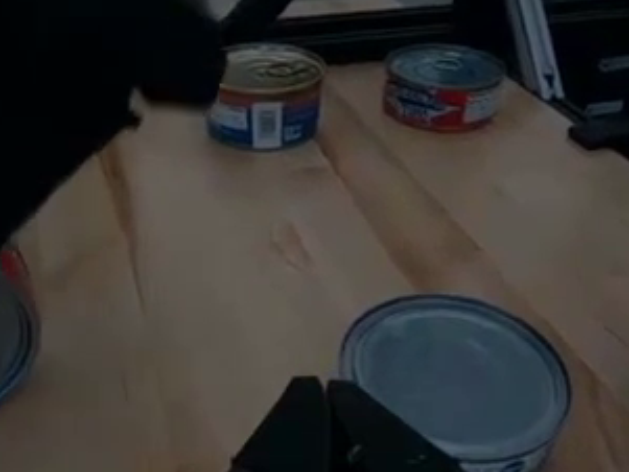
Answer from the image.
What's the red can at (444,76)'s width, in cm? Roughly is fine. Just the number.
8

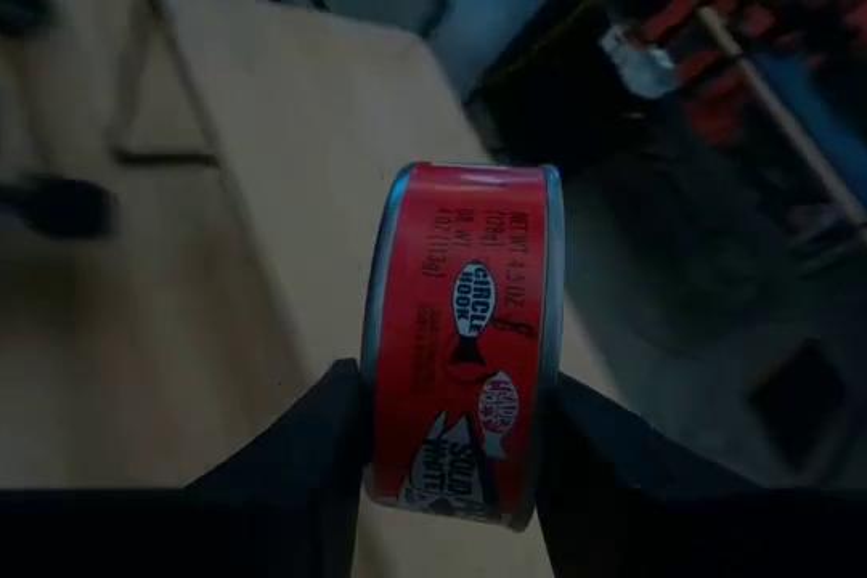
What's the red-labelled tin's width, in cm? Roughly is fine. Just the number.
3

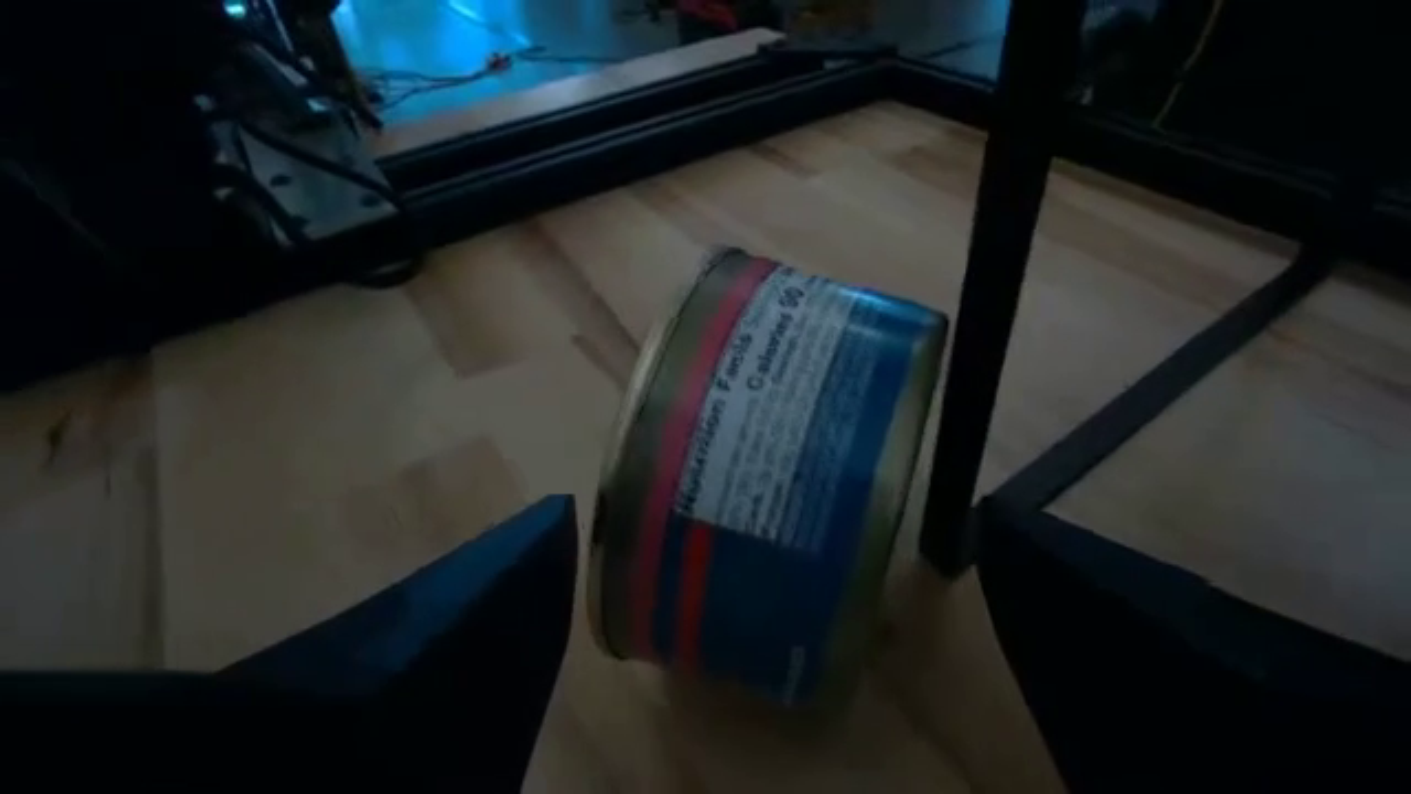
What's the edge-standing tin's width, in cm? Roughly is fine. Just the number.
4

